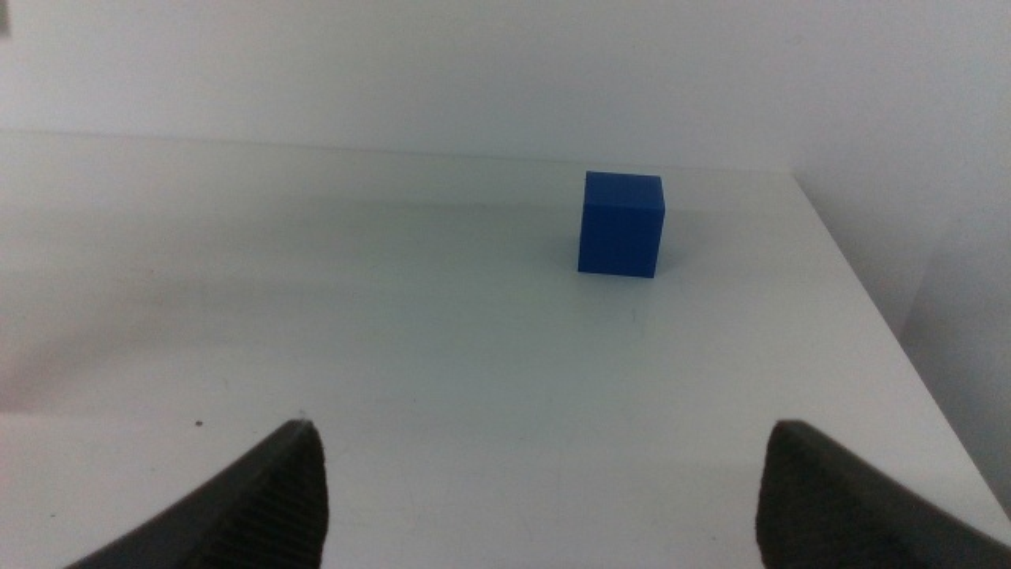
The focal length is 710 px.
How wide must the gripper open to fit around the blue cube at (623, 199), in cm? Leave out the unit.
4.9
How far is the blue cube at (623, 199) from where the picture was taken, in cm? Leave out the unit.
44.8
